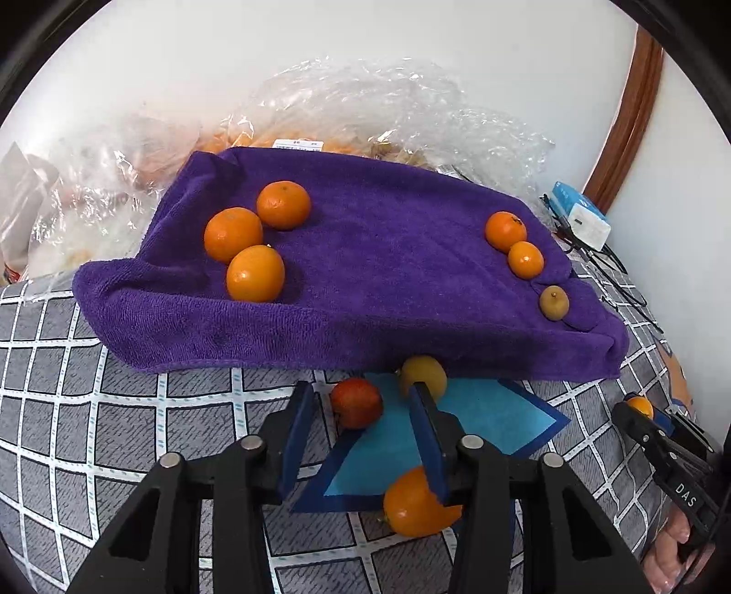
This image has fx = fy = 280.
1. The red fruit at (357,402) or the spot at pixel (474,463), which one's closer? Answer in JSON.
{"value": "spot at pixel (474,463)"}
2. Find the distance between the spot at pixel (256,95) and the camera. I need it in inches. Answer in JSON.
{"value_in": 9.1}
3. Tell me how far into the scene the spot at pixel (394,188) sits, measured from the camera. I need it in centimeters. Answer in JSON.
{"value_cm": 26.2}
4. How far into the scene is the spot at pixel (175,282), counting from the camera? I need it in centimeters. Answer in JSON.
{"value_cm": 12.5}
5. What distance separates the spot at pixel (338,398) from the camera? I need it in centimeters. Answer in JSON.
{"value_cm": 11.7}
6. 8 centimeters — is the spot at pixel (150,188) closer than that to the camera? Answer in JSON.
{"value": false}
